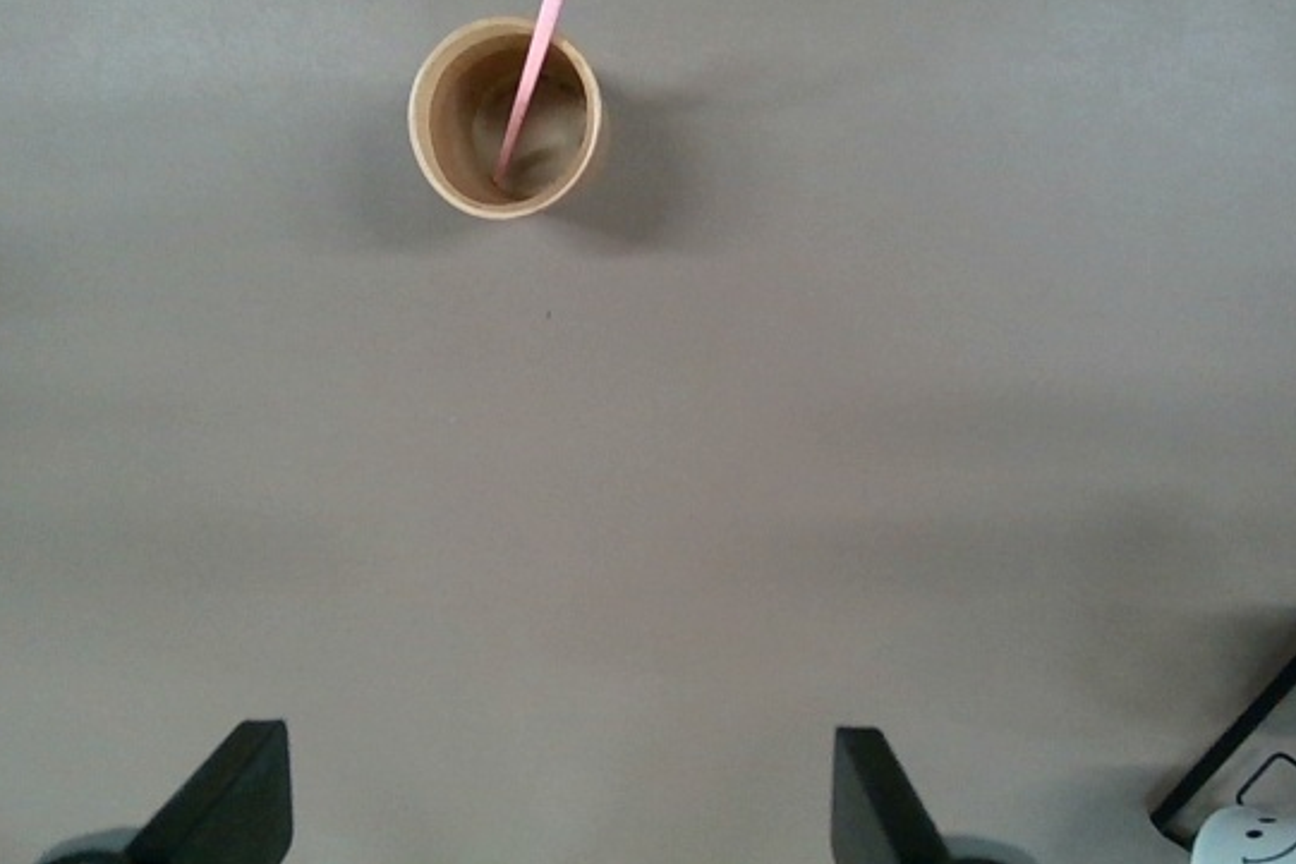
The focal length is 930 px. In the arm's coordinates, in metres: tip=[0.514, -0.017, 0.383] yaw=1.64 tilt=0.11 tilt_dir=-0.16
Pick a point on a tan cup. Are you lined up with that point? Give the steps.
Tan cup: pixel (468, 82)
Spot straight below the gripper: (621, 368)
Gap right in the picture ≈ -0.069 m
Gap up in the picture ≈ 0.151 m
Picture right, in the arm's axes = (cos(yaw), sin(yaw)) = (cos(1.64), sin(1.64)) = (-0.069, 0.998)
Picture up, in the arm's axes = (-sin(yaw), cos(yaw)) = (-0.998, -0.069)
Move = gap right * picture right + gap up * picture up = -0.069 * (-0.069, 0.998) + 0.151 * (-0.998, -0.069) = (-0.146, -0.079) m
Target = tip + move = (0.514, -0.017) + (-0.146, -0.079) = (0.368, -0.096) m
Length of the move = sqrt((-0.146)^2 + (-0.079)^2) = 0.166 m
Lined up (within 0.02 m)? 0.166 >= 0.02, so no
